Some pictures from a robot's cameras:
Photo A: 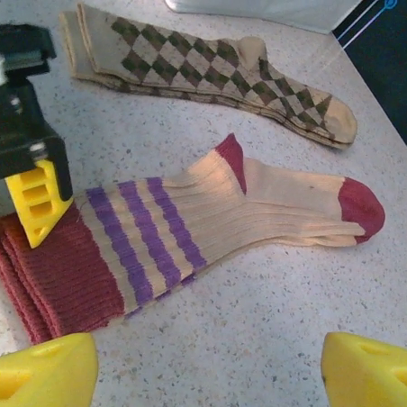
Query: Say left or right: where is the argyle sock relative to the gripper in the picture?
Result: left
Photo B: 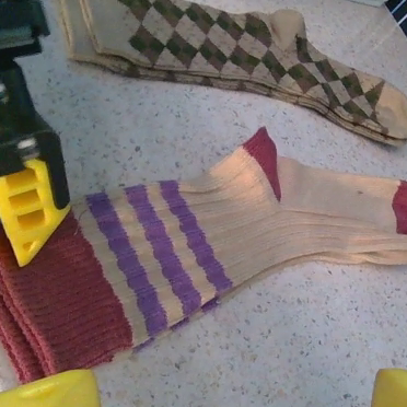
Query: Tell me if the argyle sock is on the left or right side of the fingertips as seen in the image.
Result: left
